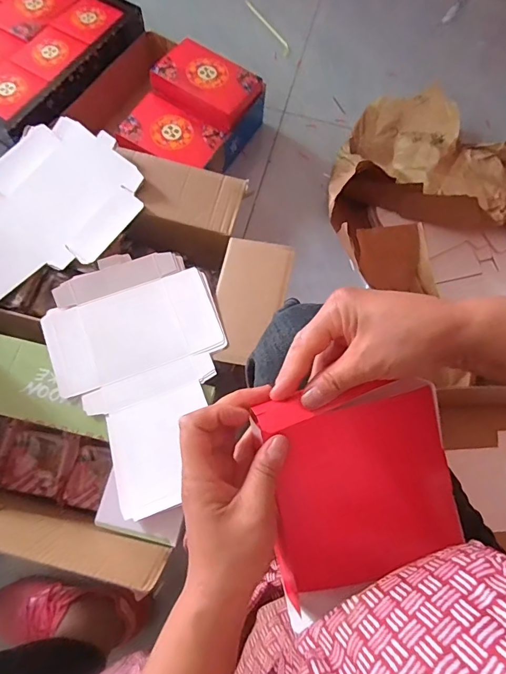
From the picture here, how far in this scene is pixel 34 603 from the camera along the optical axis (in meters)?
0.615

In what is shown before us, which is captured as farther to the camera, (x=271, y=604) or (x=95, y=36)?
(x=95, y=36)

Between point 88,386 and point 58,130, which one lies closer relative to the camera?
point 88,386

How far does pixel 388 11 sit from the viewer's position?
118.8 centimetres

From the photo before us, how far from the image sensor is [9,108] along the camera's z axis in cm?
85.9

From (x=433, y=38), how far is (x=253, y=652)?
1.452m

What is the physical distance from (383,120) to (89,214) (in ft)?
2.467

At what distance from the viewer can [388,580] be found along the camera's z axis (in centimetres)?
22.0

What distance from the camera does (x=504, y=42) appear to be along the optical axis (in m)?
1.185

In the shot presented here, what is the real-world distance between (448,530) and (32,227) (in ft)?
2.236

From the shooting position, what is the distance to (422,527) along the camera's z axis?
313 millimetres

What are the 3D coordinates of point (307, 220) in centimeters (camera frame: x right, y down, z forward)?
(12.4, -26.2, 94.2)

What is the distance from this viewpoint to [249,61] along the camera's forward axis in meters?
1.126

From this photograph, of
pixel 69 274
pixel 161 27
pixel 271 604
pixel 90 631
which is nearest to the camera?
pixel 271 604

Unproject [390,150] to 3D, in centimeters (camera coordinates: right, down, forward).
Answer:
(32.4, -44.1, 99.1)

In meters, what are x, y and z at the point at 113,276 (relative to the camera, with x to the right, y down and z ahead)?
(-0.207, -0.089, 0.623)

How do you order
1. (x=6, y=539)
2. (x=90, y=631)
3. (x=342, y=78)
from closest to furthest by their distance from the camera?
(x=6, y=539), (x=90, y=631), (x=342, y=78)

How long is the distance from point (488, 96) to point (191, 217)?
952 mm

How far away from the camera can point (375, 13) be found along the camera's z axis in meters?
1.185

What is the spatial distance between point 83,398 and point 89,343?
0.256 ft

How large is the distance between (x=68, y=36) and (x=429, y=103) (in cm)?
84.7

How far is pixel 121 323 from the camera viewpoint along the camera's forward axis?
61.2 centimetres

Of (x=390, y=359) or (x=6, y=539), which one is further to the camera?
(x=6, y=539)
